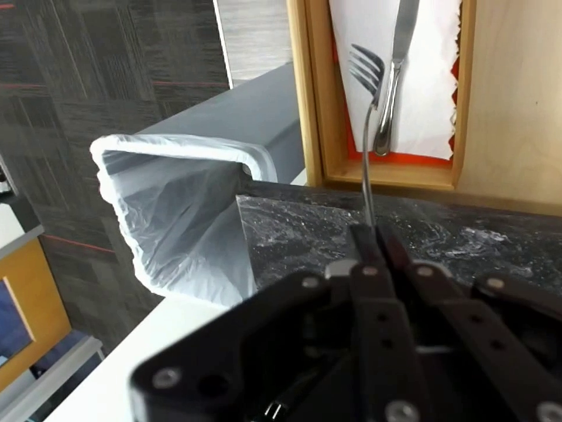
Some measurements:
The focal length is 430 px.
Q1. Given the lined bin @ x=182, y=146 and the point at x=284, y=71, return the one closer to the camera.
A1. lined bin @ x=182, y=146

Q2. Q: distance between the point at x=36, y=124 and the lined bin @ x=182, y=146? Use centimeters. Digits only.
A2. 175.6

Q3. What's the length of the vector from the point at x=548, y=31 to the point at x=284, y=232? Use centimeters. Digits only.
A3. 33.0

